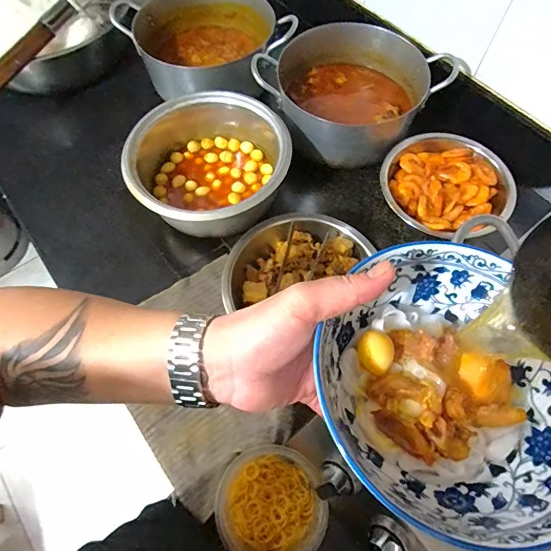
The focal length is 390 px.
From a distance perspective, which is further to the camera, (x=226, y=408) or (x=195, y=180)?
(x=195, y=180)

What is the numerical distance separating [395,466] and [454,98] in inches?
29.05

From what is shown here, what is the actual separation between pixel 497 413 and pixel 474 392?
1.7 centimetres

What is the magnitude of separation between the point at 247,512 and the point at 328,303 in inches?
16.16

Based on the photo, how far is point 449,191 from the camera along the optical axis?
702mm

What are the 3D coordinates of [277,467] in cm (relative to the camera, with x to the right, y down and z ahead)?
(0.3, 25.7, 52.7)

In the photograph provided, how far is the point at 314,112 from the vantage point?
79.1 cm

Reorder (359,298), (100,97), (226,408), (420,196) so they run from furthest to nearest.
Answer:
(100,97) → (420,196) → (226,408) → (359,298)

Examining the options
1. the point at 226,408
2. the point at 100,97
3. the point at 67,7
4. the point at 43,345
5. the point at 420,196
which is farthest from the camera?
the point at 100,97

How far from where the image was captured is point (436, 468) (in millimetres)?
238

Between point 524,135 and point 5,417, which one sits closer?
point 524,135

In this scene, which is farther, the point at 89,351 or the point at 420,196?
the point at 420,196

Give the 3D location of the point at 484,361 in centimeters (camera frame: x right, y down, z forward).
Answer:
(13.4, 5.5, 25.3)

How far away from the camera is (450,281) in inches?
11.16

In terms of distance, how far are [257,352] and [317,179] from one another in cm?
59.7

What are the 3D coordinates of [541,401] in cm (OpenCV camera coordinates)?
(17.3, 8.2, 25.6)

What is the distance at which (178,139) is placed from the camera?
2.478 ft

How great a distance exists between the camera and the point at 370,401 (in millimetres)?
261

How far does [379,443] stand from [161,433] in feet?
1.363

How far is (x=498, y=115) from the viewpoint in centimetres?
74.0

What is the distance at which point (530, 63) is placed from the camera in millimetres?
670

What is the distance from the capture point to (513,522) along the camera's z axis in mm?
204

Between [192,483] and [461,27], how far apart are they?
0.893m
